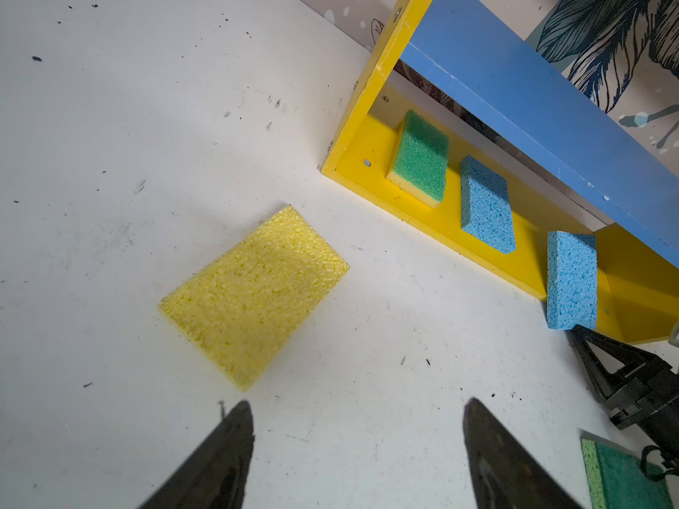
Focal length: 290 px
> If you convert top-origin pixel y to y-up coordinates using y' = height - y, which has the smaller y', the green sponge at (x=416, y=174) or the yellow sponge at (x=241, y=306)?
the yellow sponge
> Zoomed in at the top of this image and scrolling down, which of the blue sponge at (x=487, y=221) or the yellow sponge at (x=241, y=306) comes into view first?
the blue sponge
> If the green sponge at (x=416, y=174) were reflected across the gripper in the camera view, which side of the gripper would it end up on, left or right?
left
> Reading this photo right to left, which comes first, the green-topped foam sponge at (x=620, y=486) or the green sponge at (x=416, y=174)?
the green-topped foam sponge
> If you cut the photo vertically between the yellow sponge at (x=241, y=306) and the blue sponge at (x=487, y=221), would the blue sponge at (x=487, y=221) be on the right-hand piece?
yes
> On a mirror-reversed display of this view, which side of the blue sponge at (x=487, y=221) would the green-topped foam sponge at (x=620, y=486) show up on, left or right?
left
